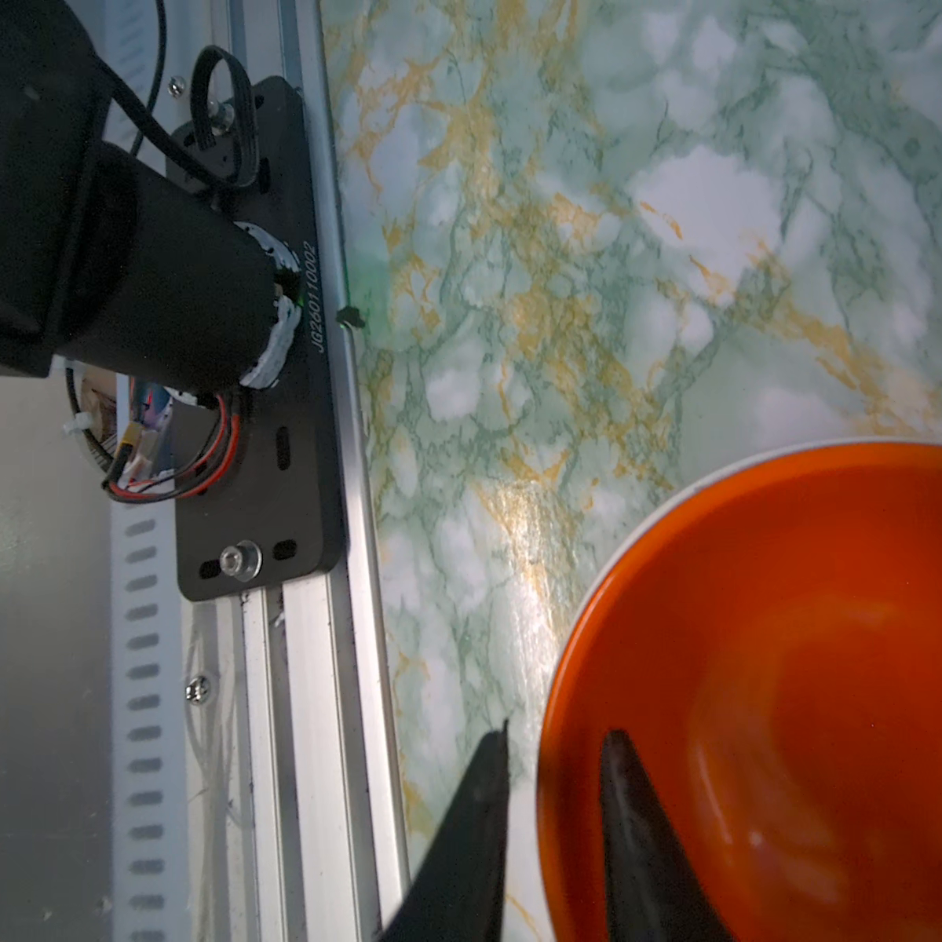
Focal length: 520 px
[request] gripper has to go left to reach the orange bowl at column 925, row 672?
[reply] no
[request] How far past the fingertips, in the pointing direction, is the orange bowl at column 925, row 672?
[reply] Around 0.017 m to go.
